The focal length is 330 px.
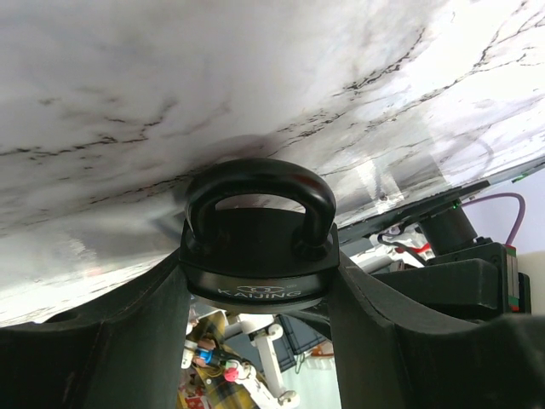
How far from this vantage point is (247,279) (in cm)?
10.8

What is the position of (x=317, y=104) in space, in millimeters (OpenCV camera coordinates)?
(10, -24, 77)

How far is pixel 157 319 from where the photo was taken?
9.2 centimetres

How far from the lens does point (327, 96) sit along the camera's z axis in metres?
0.076

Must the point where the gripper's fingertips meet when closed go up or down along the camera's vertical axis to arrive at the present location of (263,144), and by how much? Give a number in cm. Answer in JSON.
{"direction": "up", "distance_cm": 3.5}

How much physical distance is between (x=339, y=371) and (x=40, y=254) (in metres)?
0.095

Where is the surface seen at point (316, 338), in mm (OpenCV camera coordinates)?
(303, 947, 2423)

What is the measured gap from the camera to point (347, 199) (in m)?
0.202

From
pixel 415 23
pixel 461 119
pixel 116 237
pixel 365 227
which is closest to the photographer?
pixel 415 23

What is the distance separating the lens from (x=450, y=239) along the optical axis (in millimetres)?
448

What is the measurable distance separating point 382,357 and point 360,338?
0.055ft

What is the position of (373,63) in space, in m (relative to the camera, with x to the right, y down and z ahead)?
(0.021, -0.031, 0.071)

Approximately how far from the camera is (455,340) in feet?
0.142

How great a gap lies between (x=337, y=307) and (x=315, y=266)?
0.59 inches

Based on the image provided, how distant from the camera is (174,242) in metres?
0.137

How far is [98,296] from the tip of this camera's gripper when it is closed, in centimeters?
9.3

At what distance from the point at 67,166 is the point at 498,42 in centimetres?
10.5

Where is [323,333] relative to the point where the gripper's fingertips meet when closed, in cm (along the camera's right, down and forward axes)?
(3.9, 6.5, 7.3)

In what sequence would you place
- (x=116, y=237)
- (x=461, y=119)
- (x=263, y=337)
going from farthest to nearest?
(x=263, y=337)
(x=461, y=119)
(x=116, y=237)

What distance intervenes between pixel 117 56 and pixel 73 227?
0.190 ft

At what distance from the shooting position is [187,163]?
7.9 cm

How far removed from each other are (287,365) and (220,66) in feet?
8.344

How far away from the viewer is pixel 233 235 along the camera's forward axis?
0.377 ft

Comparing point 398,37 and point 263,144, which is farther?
point 263,144

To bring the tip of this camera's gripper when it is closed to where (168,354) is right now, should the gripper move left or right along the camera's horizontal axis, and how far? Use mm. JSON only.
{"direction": "left", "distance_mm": 26}

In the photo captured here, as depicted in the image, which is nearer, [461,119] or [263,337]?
[461,119]
